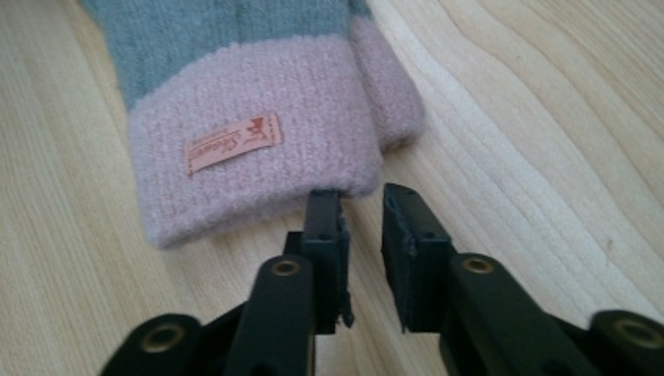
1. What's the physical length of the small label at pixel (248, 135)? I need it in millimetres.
33 mm
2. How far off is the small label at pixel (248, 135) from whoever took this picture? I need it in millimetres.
114 mm
